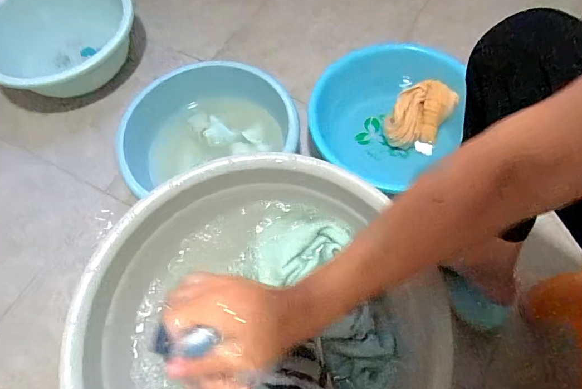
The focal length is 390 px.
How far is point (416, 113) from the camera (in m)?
0.752
